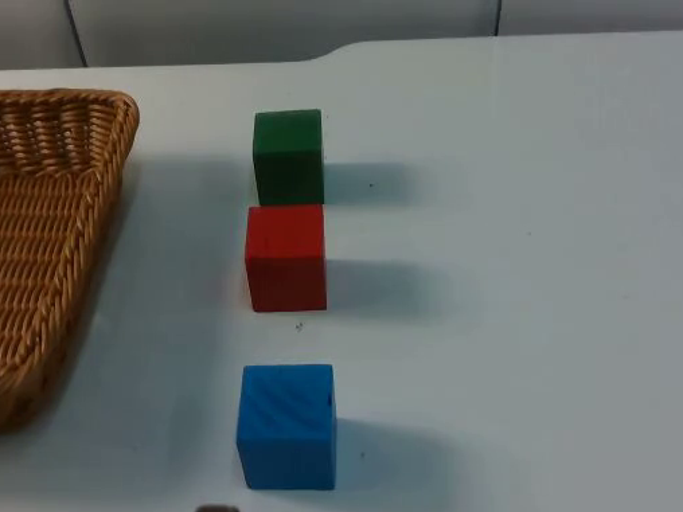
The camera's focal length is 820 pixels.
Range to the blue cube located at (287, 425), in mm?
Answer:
Roughly 418 mm.
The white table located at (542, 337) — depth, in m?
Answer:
Roughly 0.510 m.
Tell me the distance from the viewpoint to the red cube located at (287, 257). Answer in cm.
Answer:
Roughly 50.2 cm.
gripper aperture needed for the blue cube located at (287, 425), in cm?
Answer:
Roughly 5.0 cm.
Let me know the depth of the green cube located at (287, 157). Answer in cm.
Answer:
Roughly 56.6 cm.
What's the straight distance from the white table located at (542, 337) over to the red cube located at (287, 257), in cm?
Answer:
Roughly 16.6 cm.
